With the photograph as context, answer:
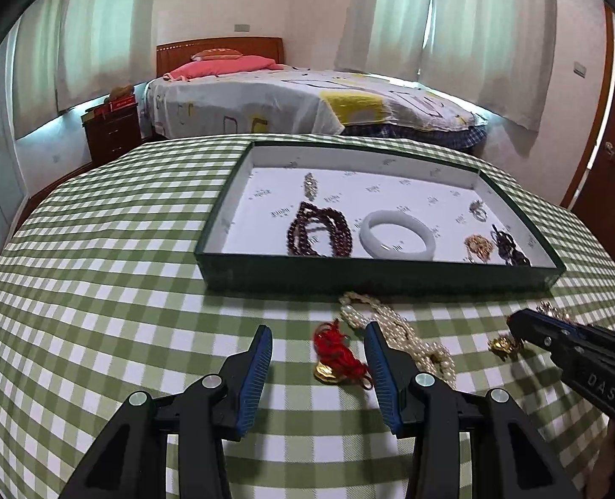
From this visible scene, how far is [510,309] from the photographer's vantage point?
0.169m

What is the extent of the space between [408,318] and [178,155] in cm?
39.6

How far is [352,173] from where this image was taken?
321 millimetres

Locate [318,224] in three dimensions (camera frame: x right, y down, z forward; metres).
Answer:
(0.010, -0.023, 0.232)

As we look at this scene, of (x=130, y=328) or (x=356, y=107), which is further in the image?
(x=356, y=107)

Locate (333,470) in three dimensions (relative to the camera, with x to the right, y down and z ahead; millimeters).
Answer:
(11, 106, 91)

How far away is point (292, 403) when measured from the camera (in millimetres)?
118

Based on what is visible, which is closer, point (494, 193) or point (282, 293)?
point (282, 293)

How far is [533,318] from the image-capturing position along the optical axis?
11.9cm

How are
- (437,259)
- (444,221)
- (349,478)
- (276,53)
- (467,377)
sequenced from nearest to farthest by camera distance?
1. (349,478)
2. (467,377)
3. (437,259)
4. (444,221)
5. (276,53)

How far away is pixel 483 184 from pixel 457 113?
1.162 metres

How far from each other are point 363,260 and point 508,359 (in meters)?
0.135

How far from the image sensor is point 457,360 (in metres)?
0.137

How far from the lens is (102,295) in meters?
0.158

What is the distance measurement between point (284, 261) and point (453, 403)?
114 millimetres

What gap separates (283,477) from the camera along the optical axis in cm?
8.7

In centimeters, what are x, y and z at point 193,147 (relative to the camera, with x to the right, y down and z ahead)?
(-19.3, -17.3, 38.5)

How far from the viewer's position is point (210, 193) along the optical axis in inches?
10.69

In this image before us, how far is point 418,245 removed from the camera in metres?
0.221

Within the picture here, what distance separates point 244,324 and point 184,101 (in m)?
1.293

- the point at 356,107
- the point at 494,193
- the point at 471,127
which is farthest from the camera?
the point at 471,127

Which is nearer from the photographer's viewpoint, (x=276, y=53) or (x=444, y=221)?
(x=444, y=221)

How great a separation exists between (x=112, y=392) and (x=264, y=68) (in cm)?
236.9
